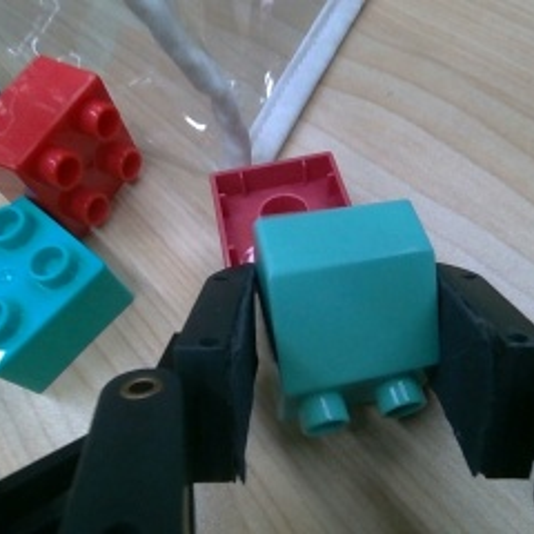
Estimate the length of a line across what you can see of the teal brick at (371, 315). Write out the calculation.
True size ≈ 2.9 cm
Opposite edges: (270, 328), (436, 307)
Size in the image = √((436 - 270)² + (328 - 307)²) = 167 px
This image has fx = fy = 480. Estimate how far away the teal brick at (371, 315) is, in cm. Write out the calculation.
Depth = focal length · true size / size in the image = 480 · 2.9 / 167 = 8.3 cm
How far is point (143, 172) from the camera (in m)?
0.14
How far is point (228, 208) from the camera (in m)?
0.12
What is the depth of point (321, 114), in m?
0.15
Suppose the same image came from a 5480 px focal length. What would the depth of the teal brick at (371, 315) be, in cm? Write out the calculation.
Depth = focal length · true size / size in the image = 5480 · 2.9 / 167 = 95.2 cm
